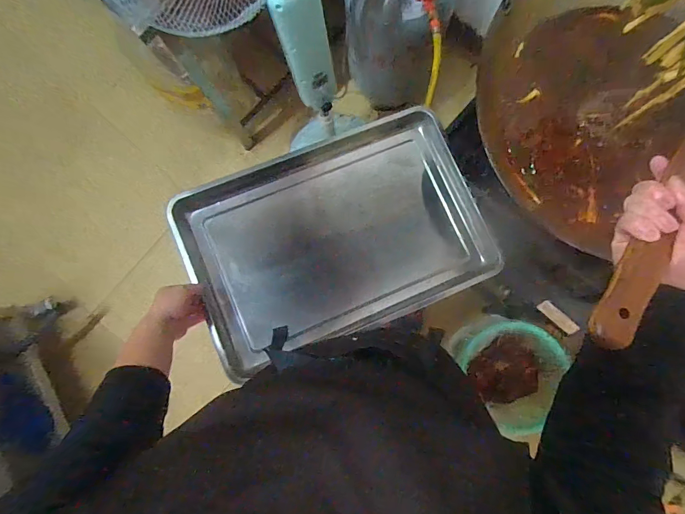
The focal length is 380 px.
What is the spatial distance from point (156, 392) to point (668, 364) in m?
1.33

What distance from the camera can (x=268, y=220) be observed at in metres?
0.76

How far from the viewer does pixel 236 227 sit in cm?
74.1

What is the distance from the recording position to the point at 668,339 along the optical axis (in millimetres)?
1052

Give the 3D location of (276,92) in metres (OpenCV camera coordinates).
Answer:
(-0.216, -0.541, 1.254)

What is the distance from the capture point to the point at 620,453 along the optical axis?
109.1 centimetres

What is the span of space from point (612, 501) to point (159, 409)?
124.9 centimetres

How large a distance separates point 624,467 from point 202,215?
1317 millimetres

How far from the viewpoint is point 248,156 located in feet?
4.33

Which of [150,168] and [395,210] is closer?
[395,210]

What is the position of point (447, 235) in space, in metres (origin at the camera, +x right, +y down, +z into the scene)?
(0.218, -0.045, 0.776)

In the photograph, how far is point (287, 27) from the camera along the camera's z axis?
63.2 centimetres

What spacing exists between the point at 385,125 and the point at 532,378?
30.17 inches

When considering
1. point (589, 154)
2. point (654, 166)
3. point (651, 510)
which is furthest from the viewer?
point (651, 510)

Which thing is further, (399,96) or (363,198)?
(399,96)

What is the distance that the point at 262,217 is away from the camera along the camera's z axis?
761 millimetres

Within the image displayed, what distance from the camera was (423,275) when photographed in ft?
2.49

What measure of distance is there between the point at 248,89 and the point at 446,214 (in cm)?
77.6

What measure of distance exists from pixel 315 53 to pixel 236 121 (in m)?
0.54

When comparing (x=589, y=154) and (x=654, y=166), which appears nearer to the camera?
(x=654, y=166)

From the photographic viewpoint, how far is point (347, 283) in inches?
29.67

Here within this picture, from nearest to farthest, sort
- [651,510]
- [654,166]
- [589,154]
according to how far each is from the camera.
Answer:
[654,166] < [589,154] < [651,510]

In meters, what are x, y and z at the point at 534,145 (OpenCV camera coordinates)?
(0.348, -0.203, 0.681)
